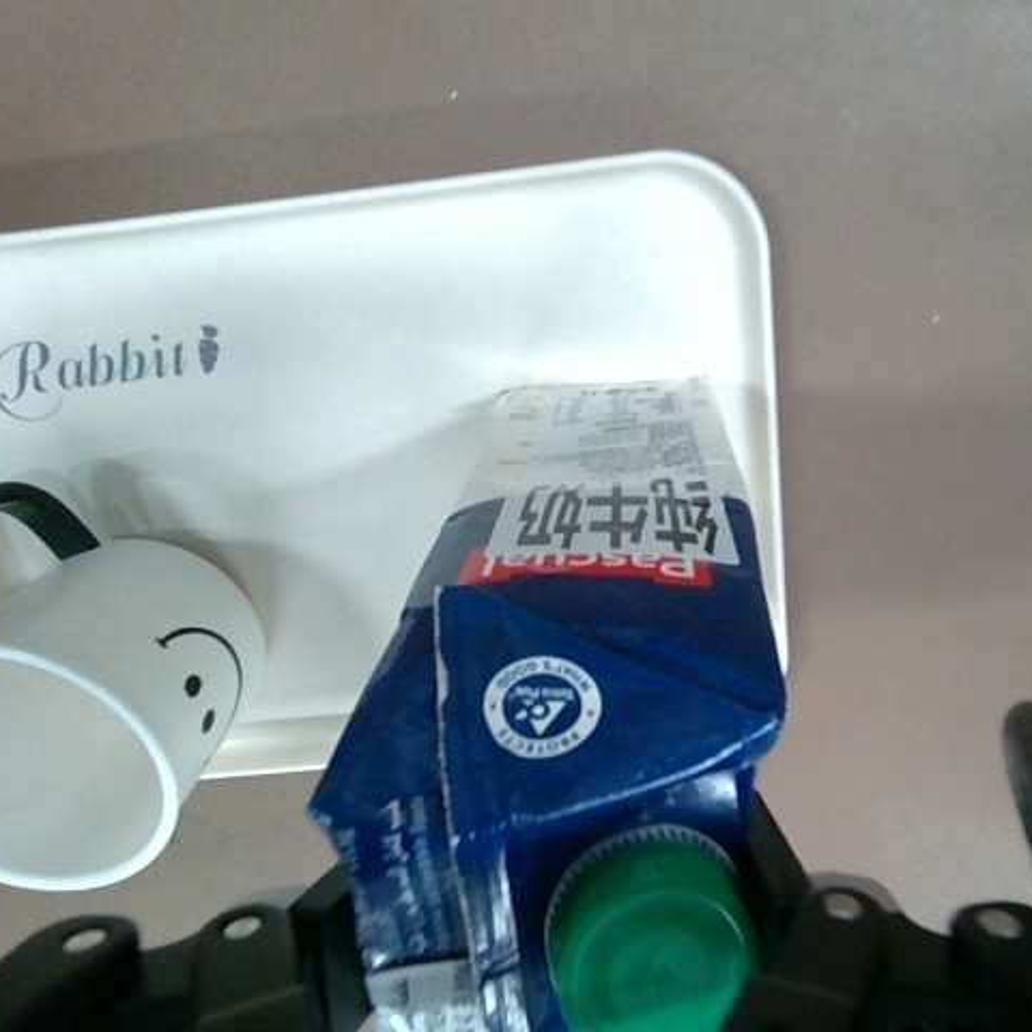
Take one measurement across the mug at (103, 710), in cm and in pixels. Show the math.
True span ≈ 11.5 cm
Edges: (103, 545), (103, 884)
Span in the image = 884 - 545 = 339 px
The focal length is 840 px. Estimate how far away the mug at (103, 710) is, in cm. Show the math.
Depth = focal length × true span / span in the image = 840 × 11.5 / 339 = 28.5 cm
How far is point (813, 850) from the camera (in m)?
0.385
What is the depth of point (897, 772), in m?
0.366
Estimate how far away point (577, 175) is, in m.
0.264
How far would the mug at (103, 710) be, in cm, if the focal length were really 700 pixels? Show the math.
Depth = focal length × true span / span in the image = 700 × 11.5 / 339 = 23.7 cm
